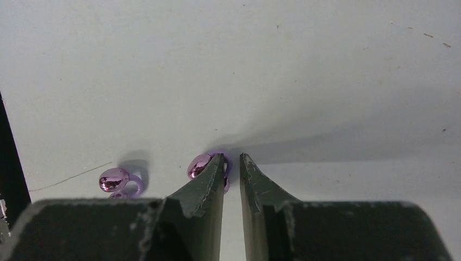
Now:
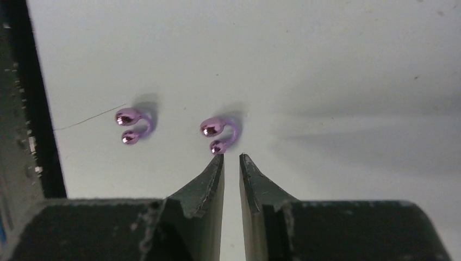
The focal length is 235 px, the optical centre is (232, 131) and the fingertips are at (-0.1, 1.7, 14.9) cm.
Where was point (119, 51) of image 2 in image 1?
[98, 103]
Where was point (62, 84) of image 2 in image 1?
[34, 140]
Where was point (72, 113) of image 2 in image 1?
[48, 173]
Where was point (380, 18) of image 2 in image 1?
[402, 64]
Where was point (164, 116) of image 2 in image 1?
[157, 175]
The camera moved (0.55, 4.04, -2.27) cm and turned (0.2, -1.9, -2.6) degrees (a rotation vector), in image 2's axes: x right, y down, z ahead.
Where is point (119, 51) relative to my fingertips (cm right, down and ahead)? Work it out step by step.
Match in image 1: (98, 103)
Lens distortion: small
Without the rotation = (98, 103) rotated by (-0.2, 1.9, 2.6) degrees = (110, 99)
Parallax in y = 99 - 51 = 48 px
Pixels from centre = 99 - 131 = -32 px
Depth = (focal length * move down - pixels from centre * move ahead) / parallax = (235 * 4.04 - (-32) * (-2.27)) / 48 = (949.4 - 72.64) / 48 = 876.76 / 48 = 18.3 cm
Right of the camera ≈ -8.9 cm
Down from the camera ≈ -6.3 cm
Offset = (right, down, depth) - fingertips = (-8.9, -6.3, 18.3) - (-0.1, 1.7, 14.9) = (-8.8, -8.0, 3.4) cm
Between the fingers? no
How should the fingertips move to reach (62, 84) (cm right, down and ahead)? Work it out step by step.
Match in image 1: (34, 140)
Lens distortion: small
Without the rotation = (34, 140) rotated by (-0.2, 1.9, 2.6) degrees = (47, 132)
Parallax in y = 132 - 84 = 48 px
Pixels from centre = 132 - 131 = 1 px
Depth = (focal length * move down - pixels from centre * move ahead) / parallax = (235 * 4.04 - 1 * (-2.27)) / 48 = (949.4 - (-2.27)) / 48 = 951.67 / 48 = 19.8 cm
Right of the camera ≈ -14.5 cm
Down from the camera ≈ -4.1 cm
Offset = (right, down, depth) - fingertips = (-14.5, -4.1, 19.8) - (-0.1, 1.7, 14.9) = (-14.4, -5.8, 4.9) cm
Between the fingers? no
